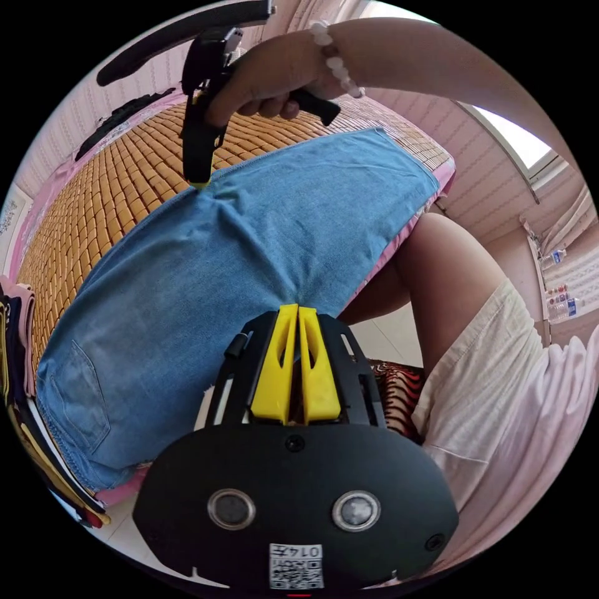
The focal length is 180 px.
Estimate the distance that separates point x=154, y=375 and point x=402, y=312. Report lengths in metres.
1.174 metres
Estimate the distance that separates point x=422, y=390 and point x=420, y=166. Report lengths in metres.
0.633 metres
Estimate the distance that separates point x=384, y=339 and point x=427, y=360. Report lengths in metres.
0.707 metres
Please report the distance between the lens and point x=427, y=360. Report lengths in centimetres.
26.0 centimetres
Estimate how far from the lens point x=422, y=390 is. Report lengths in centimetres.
23.8 centimetres
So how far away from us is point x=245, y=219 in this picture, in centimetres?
20.8 centimetres
